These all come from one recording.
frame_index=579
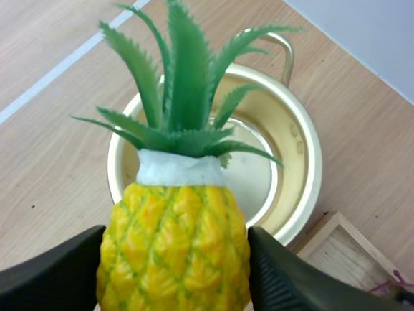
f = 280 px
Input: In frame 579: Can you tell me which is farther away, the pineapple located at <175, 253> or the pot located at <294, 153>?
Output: pot
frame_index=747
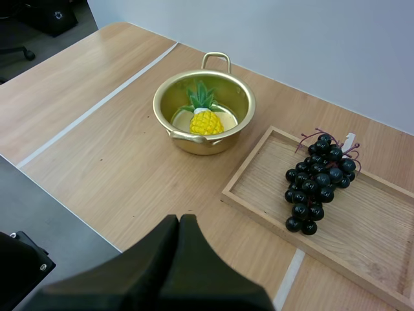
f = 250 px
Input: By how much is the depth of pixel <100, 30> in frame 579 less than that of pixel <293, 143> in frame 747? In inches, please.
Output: 4.0
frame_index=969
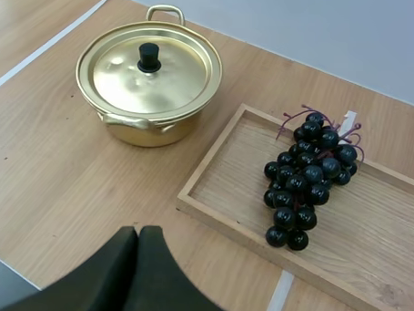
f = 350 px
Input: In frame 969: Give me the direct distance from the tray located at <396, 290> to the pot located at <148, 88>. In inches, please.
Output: 12.5
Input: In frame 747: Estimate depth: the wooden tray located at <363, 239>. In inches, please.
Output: 13.4
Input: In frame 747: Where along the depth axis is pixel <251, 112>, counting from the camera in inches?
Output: 15.5
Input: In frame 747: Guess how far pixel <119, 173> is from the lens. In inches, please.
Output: 16.1
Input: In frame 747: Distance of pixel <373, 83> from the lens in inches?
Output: 17.1
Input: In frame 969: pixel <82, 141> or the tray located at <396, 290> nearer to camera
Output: tray located at <396, 290>
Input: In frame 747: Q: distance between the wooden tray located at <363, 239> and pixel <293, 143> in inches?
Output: 6.9
